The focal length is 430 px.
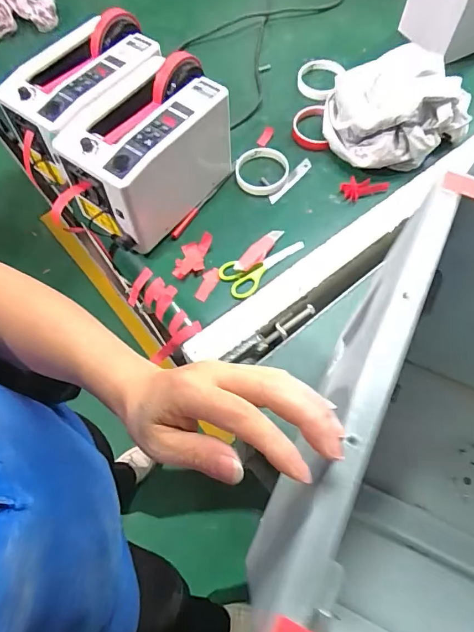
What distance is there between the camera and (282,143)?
72.4cm

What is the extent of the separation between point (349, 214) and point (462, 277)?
292mm

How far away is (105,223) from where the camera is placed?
0.629 metres

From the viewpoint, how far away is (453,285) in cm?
40.8

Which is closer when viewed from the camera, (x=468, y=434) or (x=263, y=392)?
(x=263, y=392)

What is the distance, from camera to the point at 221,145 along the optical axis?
2.164ft

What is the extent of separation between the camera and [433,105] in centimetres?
63.8

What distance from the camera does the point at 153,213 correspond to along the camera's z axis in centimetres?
64.3

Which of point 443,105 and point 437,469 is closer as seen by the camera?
point 437,469

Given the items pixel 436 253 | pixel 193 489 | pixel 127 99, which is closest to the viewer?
pixel 436 253

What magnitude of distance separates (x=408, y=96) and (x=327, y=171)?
14.6cm

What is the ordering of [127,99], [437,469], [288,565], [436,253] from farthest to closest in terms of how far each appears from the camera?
1. [127,99]
2. [437,469]
3. [436,253]
4. [288,565]

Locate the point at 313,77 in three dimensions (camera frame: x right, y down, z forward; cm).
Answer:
(13.4, -41.9, 77.2)

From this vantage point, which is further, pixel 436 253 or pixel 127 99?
pixel 127 99

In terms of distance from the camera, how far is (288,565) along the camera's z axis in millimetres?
208

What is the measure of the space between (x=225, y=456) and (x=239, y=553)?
105.1cm

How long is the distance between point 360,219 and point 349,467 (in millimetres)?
497

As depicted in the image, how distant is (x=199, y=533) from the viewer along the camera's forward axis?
1122 mm

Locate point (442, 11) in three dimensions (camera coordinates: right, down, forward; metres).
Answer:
(0.344, -0.510, 0.747)

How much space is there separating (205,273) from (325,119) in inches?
13.06

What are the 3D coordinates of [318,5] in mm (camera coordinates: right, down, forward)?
(157, -601, 855)

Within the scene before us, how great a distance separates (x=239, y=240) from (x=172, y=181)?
14.6 centimetres

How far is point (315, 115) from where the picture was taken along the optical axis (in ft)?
2.419
